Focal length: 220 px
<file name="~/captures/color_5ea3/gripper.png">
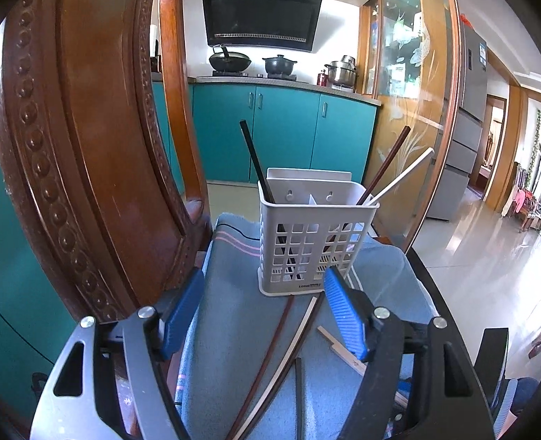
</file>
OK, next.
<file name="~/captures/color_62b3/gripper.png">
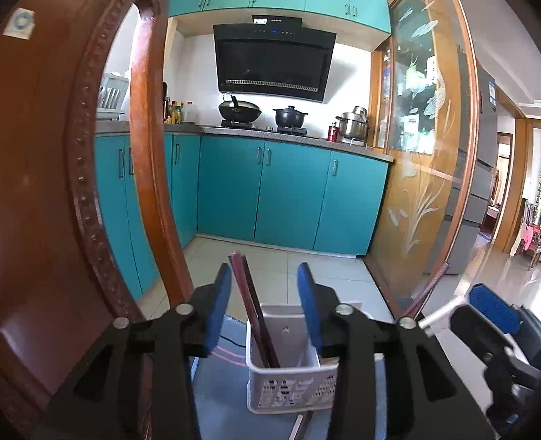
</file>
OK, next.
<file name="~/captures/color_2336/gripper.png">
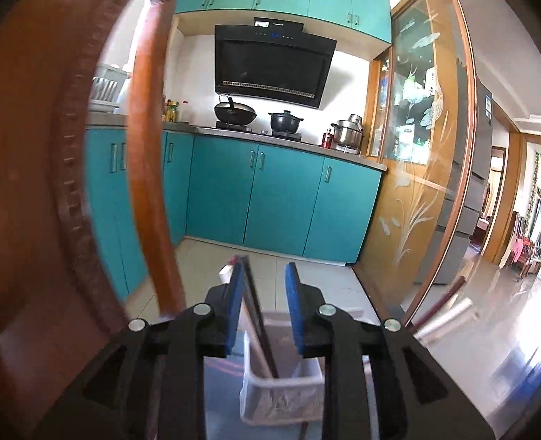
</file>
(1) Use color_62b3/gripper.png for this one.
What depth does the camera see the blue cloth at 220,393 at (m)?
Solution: 0.23m, roughly.
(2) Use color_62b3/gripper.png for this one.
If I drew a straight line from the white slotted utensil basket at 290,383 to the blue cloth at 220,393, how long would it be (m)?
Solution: The distance is about 0.14m.
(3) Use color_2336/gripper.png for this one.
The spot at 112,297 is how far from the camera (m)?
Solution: Looks like 0.13m.
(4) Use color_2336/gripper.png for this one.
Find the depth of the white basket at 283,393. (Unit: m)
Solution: 0.14m or so.
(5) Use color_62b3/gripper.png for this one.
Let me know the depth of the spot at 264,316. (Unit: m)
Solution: It's about 0.21m away.
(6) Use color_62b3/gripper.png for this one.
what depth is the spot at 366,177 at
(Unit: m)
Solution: It's 1.34m away.
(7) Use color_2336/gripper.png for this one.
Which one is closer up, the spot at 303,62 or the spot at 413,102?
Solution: The spot at 413,102 is closer.
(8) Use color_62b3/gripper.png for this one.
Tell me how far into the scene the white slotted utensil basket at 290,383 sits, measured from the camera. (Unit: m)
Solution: I'd estimate 0.16m.
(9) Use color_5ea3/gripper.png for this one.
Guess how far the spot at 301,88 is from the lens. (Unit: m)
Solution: It's roughly 1.22m from the lens.
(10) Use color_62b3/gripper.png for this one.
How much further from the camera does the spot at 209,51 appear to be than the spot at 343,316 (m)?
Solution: That's about 1.46m.
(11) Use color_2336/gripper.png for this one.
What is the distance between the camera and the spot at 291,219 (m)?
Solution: About 1.45m.
